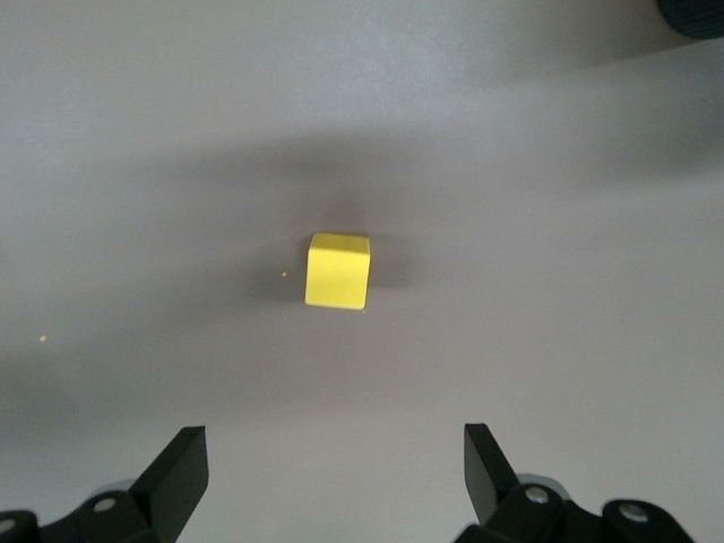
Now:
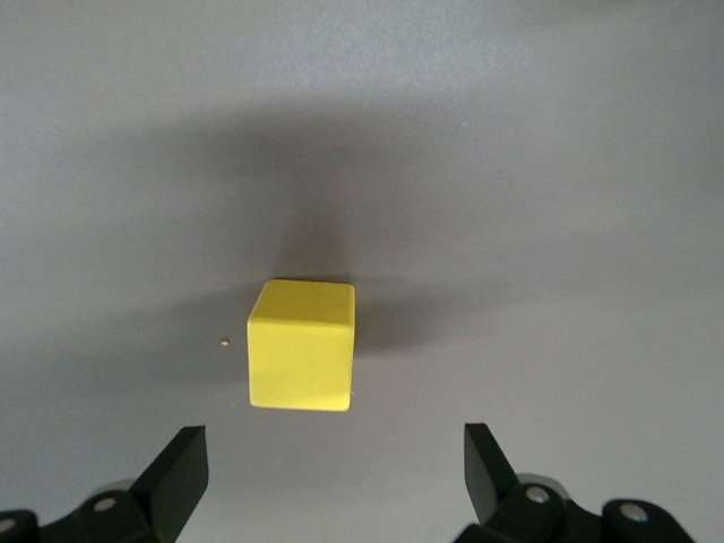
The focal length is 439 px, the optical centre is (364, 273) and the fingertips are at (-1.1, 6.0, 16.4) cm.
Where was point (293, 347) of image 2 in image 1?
[334, 266]
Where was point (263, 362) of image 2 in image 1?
[314, 274]
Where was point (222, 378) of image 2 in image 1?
[281, 296]
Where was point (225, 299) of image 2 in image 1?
[287, 243]
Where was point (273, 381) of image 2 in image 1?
[319, 287]
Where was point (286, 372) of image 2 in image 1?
[328, 282]
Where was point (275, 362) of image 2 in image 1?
[322, 275]
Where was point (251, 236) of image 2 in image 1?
[306, 206]
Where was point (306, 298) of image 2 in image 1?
[341, 239]
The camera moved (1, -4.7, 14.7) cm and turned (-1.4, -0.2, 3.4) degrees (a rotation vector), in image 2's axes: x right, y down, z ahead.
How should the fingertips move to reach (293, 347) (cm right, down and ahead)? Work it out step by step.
In image 1: (334, 266)
Lens distortion: small
Corrected for the turn = (334, 266) rotated by (1.4, 0.2, -3.4) degrees = (335, 257)
Parallax in y = 257 − 347 = -90 px
Pixels from centre = 257 − 273 = -16 px
Depth = (focal length × move down − pixels from centre × move ahead) / parallax = (439 × (-4.7) − (-16) × 14.7) / (-90) = (-2063.3 − (-235.2)) / (-90) = -1828.1 / (-90) = 20.3 cm
Right of the camera = (x − centre x) × depth / focal length = (293 − 364) × 20.3 / 439 = -3.3 cm
Down from the camera = (y − centre y) × depth / focal length = (347 − 273) × 20.3 / 439 = 3.4 cm
From the fingertips = (right, down, depth) − fingertips = (-3.3, 3.4, 20.3) − (-1.1, 6.0, 16.4) = (-2.2, -2.6, 3.9) cm
If I closed now, would that point be between the fingertips? no
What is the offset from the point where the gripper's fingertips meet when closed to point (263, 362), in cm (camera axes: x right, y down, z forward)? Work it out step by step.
In image 1: (314, 274)
Lens distortion: small
Corrected for the turn = (314, 274) rotated by (1.4, 0.2, -3.4) degrees = (315, 266)
Parallax in y = 266 − 362 = -96 px
Pixels from centre = 266 − 273 = -7 px
Depth = (focal length × move down − pixels from centre × move ahead) / parallax = (439 × (-4.7) − (-7) × 14.7) / (-96) = (-2063.3 − (-102.9)) / (-96) = -1960.4 / (-96) = 20.4 cm
Right of the camera = (x − centre x) × depth / focal length = (263 − 364) × 20.4 / 439 = -4.7 cm
Down from the camera = (y − centre y) × depth / focal length = (362 − 273) × 20.4 / 439 = 4.1 cm
From the fingertips = (right, down, depth) − fingertips = (-4.7, 4.1, 20.4) − (-1.1, 6.0, 16.4) = (-3.6, -1.9, 4.0) cm
If I closed now, would that point be between the fingertips? no
